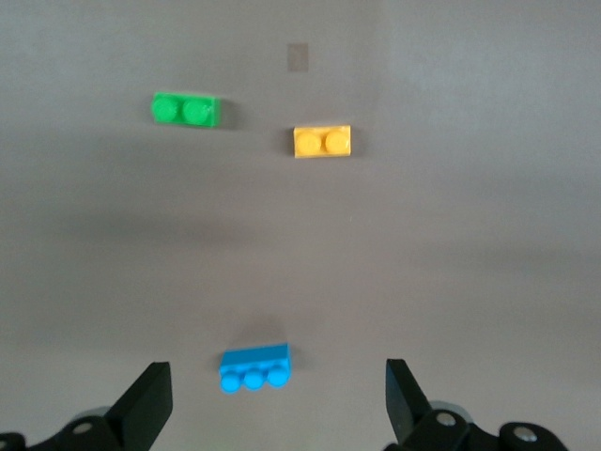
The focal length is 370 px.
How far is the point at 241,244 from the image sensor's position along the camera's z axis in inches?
18.81

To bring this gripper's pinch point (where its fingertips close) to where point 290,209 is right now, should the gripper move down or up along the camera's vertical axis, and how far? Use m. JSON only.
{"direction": "up", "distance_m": 0.088}

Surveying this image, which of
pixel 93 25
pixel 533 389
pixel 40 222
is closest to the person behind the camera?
pixel 93 25

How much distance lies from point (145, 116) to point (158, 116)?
2.04 inches

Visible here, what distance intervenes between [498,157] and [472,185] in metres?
0.04

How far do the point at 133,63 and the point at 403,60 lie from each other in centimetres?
30.5

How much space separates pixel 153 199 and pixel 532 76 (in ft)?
1.57

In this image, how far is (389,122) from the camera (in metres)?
0.43

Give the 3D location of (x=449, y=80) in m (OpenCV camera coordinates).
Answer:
(0.170, -0.174, 0.421)

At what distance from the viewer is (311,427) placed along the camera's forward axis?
57.8 cm

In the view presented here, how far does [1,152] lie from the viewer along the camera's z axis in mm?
433

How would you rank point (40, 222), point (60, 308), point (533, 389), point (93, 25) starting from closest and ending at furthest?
1. point (93, 25)
2. point (40, 222)
3. point (60, 308)
4. point (533, 389)

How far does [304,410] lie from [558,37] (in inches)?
23.52

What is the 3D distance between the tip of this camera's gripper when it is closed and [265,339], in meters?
0.38

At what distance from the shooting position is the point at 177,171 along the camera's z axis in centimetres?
44.6

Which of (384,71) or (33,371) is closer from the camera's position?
(384,71)

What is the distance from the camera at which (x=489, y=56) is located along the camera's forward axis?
0.41 meters

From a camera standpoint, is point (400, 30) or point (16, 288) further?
point (16, 288)

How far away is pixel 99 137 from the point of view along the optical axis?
0.43 meters

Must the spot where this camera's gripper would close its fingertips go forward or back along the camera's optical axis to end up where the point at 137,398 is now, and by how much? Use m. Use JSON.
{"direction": "back", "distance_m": 0.044}

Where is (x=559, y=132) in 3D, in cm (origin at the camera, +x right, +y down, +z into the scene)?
(31.3, -11.8, 44.2)

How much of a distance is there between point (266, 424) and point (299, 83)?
0.51 metres

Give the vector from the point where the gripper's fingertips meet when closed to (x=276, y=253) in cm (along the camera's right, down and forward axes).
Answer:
(-2.5, -3.1, 31.8)

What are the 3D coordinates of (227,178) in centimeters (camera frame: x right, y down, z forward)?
(-9.4, -6.4, 45.0)

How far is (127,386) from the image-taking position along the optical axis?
1.787ft

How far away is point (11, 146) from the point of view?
0.43 metres

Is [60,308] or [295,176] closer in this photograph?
[295,176]
